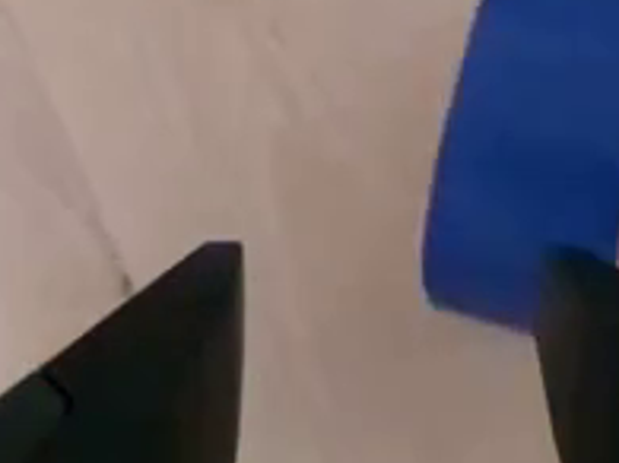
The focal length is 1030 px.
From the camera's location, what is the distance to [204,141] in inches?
8.30

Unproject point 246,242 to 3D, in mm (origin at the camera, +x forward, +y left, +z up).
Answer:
(209, 13, -2)

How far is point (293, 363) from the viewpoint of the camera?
0.21 m

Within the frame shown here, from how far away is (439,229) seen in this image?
14.1 cm

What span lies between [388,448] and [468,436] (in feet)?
0.05

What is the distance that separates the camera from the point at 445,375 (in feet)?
0.65

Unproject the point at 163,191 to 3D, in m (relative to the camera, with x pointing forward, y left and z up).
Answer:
(0.215, 0.030, 0.009)

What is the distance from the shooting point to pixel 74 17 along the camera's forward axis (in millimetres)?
220

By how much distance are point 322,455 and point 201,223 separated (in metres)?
0.05

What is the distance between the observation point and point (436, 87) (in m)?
0.19

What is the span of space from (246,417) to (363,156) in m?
0.06

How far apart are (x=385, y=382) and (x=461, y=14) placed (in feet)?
0.23

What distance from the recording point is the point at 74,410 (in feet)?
0.23

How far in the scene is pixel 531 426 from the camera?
19.2 centimetres

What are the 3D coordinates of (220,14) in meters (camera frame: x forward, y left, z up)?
(0.208, 0.018, 0.045)

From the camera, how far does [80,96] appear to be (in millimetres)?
220
